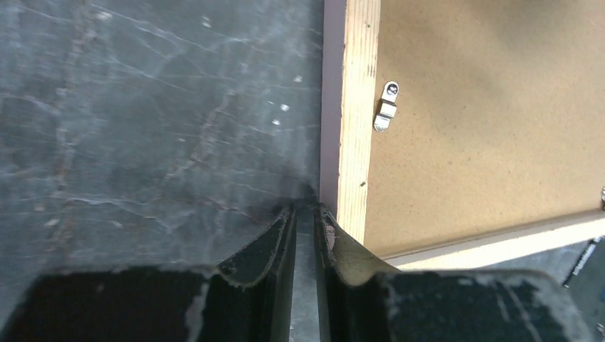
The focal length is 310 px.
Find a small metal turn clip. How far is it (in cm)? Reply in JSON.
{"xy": [387, 110], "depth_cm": 14.4}
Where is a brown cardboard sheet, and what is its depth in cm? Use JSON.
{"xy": [488, 162], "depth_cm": 17.6}
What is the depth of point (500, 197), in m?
0.189
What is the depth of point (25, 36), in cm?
10.0
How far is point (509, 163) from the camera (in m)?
0.183
